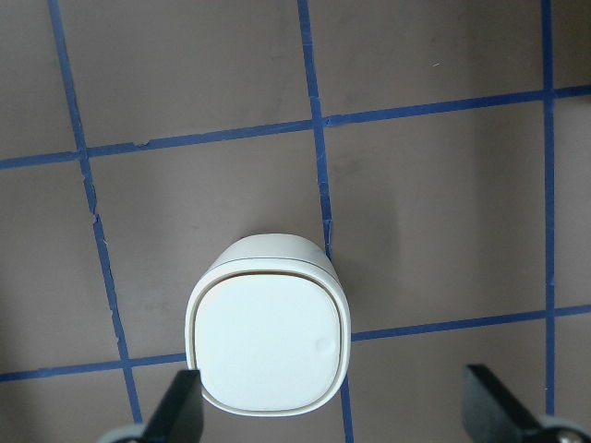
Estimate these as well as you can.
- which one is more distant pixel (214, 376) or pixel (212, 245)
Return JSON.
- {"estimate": "pixel (212, 245)"}
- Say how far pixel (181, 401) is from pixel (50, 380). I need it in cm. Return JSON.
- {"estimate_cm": 46.5}
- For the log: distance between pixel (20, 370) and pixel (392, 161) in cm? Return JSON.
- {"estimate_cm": 47.9}
